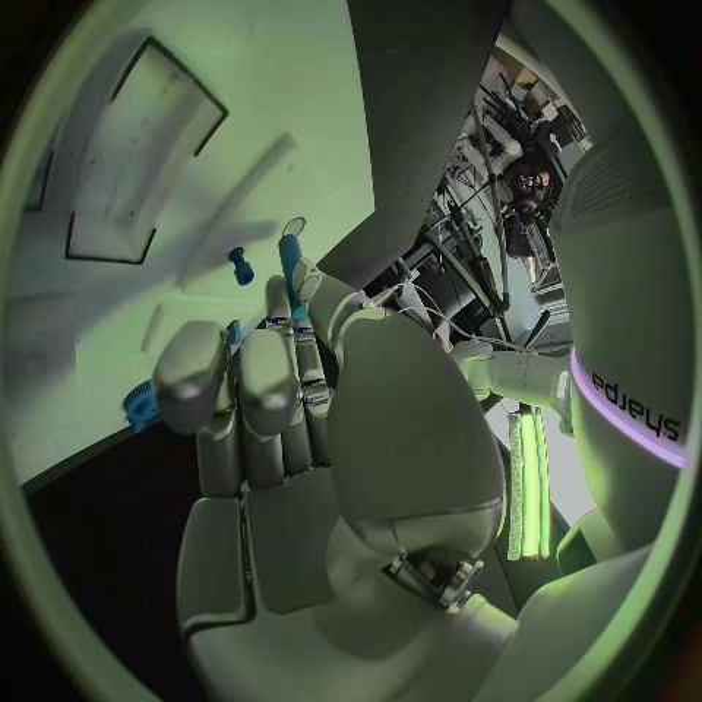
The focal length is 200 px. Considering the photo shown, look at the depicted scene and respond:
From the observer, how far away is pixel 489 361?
1.307 ft

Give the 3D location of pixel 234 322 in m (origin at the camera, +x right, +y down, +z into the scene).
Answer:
(-0.125, -0.025, 0.201)

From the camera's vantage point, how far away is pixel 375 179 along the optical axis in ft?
0.575

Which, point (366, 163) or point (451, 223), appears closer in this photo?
point (366, 163)

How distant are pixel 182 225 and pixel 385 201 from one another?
23.4 cm

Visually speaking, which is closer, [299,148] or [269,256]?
[299,148]

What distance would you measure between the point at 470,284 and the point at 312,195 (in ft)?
1.998

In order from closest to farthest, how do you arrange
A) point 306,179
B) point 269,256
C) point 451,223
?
1. point 306,179
2. point 269,256
3. point 451,223

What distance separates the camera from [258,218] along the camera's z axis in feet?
0.374

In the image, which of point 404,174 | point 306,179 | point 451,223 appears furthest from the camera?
point 451,223

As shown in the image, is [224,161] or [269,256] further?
[269,256]

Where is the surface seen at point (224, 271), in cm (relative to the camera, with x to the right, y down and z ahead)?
(-9.3, -4.8, 13.0)

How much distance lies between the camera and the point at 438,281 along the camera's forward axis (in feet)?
4.435

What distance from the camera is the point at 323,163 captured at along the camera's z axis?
0.114m

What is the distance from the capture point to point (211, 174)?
2.74 inches

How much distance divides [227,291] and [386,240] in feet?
1.072

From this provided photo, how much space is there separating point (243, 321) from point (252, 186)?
0.163 m

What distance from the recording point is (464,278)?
0.558 metres

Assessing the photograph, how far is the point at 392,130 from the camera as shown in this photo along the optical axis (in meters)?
0.124

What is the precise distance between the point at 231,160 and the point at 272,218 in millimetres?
53

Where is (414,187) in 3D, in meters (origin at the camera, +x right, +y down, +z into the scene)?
(0.101, -0.192, 0.245)

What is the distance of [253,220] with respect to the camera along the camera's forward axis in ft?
0.368
